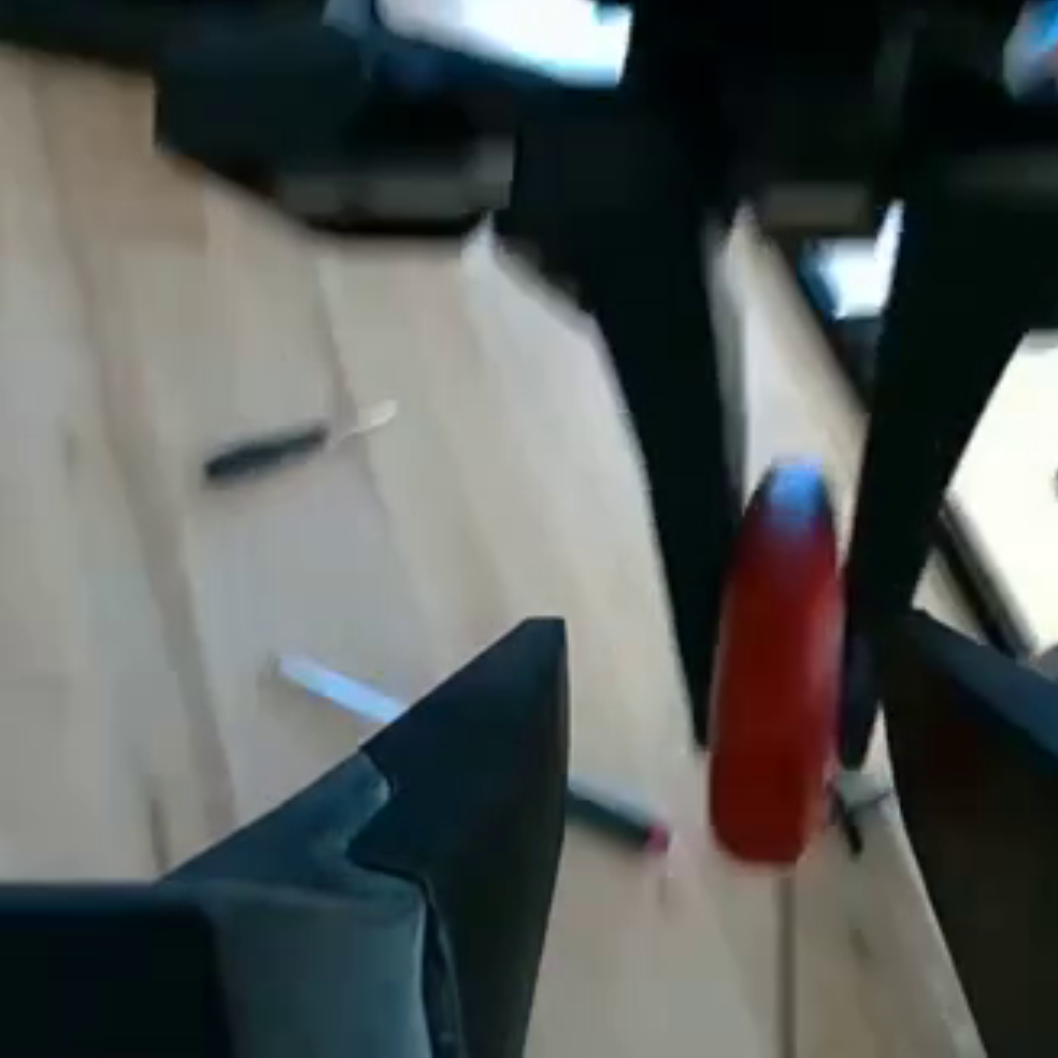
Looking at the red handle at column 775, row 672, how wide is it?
1.4 centimetres
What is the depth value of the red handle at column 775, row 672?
11.7 centimetres
